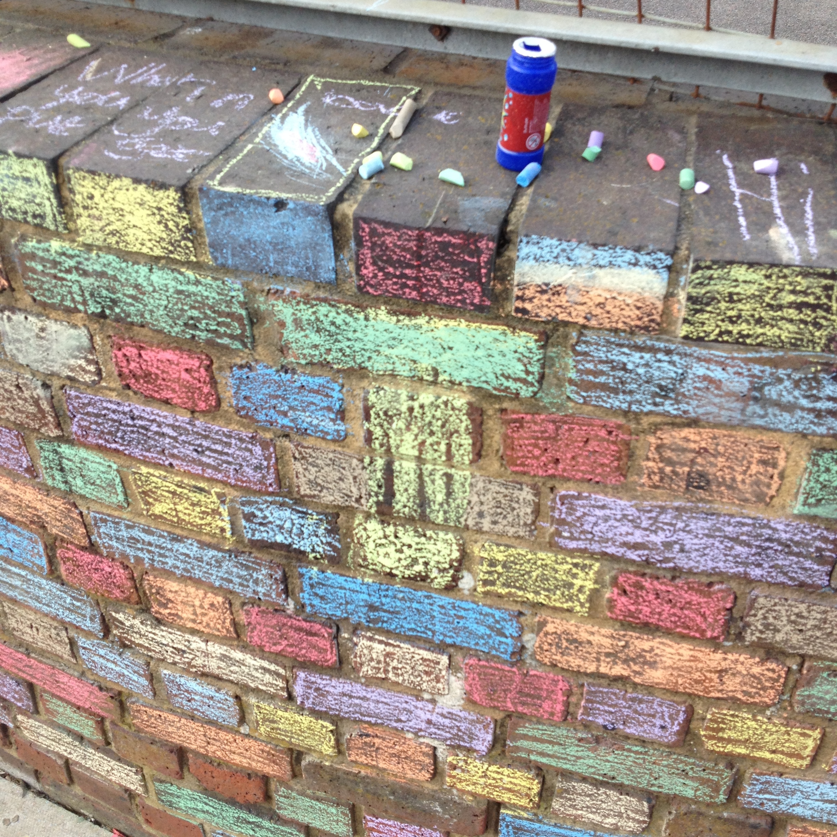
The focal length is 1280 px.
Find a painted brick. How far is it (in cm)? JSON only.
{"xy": [411, 345], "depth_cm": 101.9}
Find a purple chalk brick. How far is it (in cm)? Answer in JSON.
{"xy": [394, 711], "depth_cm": 123.6}
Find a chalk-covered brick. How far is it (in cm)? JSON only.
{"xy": [660, 661], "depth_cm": 111.7}
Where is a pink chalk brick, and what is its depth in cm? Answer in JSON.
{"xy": [671, 604], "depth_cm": 108.3}
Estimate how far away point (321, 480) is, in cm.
111.7
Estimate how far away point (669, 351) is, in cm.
96.8
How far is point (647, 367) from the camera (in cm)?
97.8
